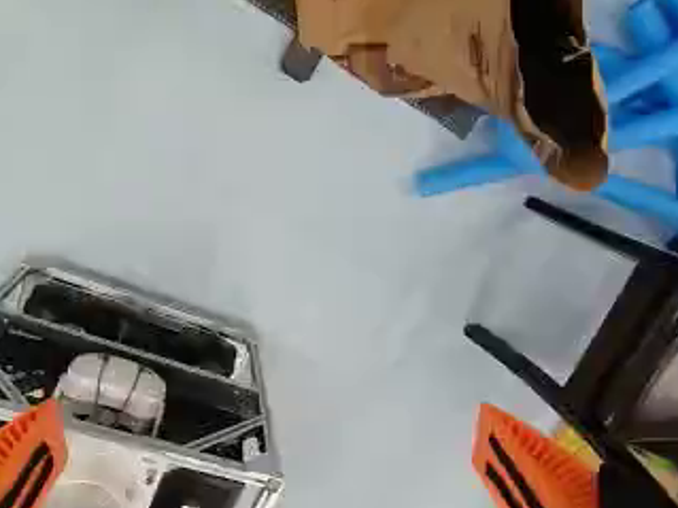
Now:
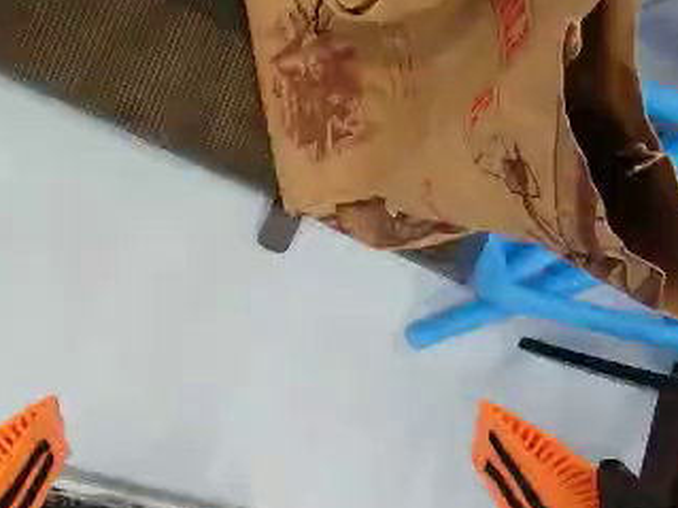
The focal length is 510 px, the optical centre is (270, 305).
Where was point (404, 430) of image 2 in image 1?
[398, 270]
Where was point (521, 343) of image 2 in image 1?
[527, 201]
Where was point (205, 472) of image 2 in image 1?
[210, 288]
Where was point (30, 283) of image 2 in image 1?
[48, 88]
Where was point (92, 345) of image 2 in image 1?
[109, 158]
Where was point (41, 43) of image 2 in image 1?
out of view
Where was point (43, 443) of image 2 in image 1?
on the gripper
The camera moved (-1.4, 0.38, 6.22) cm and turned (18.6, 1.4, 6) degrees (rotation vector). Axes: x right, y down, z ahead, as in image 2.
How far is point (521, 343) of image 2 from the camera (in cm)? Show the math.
Same point in image 1: (527, 201)
Lens distortion: small
With the camera's turn undone = (527, 201) rotated by (-18.6, -1.4, -6) degrees = (503, 343)
Shift in x = 503 − 521 = -18 px
Pixels from centre = 503 − 270 = 233 px
Depth = (focal length × move right − pixels from centre × move ahead) / shift = (510 × (-1.4) − 233 × 6.22) / (-18) = (-714 − 1449.26) / (-18) = -2163.26 / (-18) = 120.2 cm
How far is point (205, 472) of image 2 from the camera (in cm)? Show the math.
Same point in image 1: (210, 288)
Lens distortion: small
With the camera's turn undone = (210, 288) rotated by (-18.6, -1.4, -6) degrees = (202, 465)
Shift in y = 465 − 472 = -7 px, too small to triangulate
Depth by eye ≈ 113.1 cm
